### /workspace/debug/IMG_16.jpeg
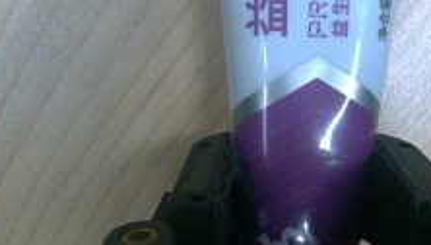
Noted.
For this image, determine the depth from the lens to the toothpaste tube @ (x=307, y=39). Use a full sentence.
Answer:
The toothpaste tube @ (x=307, y=39) has a depth from the camera of 2.9 in.
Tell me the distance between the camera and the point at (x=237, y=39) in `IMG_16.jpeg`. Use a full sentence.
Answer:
By my estimate, the point at (x=237, y=39) in `IMG_16.jpeg` is 3.1 in from the camera.
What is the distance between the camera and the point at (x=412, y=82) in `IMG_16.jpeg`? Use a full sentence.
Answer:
The depth of the point at (x=412, y=82) in `IMG_16.jpeg` is 4.0 in.
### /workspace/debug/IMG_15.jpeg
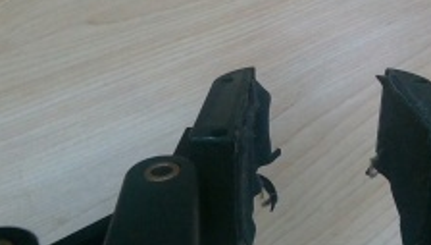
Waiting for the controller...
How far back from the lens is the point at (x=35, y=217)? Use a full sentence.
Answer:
The distance between the lens and the point at (x=35, y=217) is 8.1 in.
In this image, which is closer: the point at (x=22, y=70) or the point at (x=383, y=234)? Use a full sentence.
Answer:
Looking at the point at (x=22, y=70) and the point at (x=383, y=234), the camera sits closer to the point at (x=383, y=234).
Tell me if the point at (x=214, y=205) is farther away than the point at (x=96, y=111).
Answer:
No
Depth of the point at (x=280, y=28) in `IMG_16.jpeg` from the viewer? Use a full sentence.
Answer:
From the lens, the point at (x=280, y=28) in `IMG_16.jpeg` is about 2.9 in away.
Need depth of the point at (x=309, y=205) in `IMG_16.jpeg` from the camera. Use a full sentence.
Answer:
The estimated depth of the point at (x=309, y=205) in `IMG_16.jpeg` from the camera is 3.0 in.
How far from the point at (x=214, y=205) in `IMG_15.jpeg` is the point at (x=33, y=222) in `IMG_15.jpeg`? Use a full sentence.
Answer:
The distance of the point at (x=33, y=222) in `IMG_15.jpeg` from the point at (x=214, y=205) in `IMG_15.jpeg` is about 5.9 in.
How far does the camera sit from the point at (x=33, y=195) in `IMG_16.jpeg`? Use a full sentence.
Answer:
Looking through the camera, the point at (x=33, y=195) in `IMG_16.jpeg` is about 4.5 in away.
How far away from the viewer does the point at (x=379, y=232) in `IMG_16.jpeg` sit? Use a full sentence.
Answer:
The photo places the point at (x=379, y=232) in `IMG_16.jpeg` at a depth of 3.1 in.
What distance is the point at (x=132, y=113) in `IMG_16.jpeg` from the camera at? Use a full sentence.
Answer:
The distance between the camera and the point at (x=132, y=113) in `IMG_16.jpeg` comes out to 4.2 in.
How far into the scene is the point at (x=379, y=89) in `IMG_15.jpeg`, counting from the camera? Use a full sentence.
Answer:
The z-distance from the camera to the point at (x=379, y=89) in `IMG_15.jpeg` is 8.5 in.
